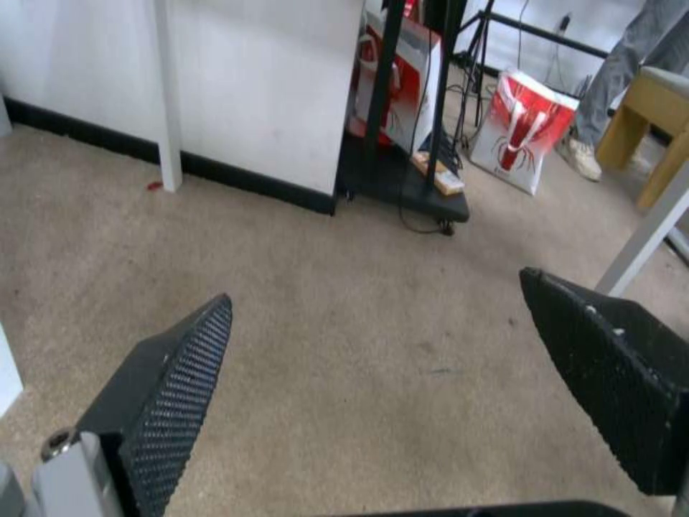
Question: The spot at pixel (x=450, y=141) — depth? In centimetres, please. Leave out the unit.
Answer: 136.5

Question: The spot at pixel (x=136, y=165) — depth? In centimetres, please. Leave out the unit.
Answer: 93.2

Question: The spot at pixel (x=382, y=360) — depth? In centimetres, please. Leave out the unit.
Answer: 72.5

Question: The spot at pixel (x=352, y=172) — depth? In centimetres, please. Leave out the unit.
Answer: 104.0

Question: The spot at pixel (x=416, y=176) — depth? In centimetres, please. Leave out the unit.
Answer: 112.3

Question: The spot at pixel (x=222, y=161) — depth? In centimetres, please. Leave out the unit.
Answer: 95.0

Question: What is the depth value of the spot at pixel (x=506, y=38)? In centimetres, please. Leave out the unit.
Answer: 256.3

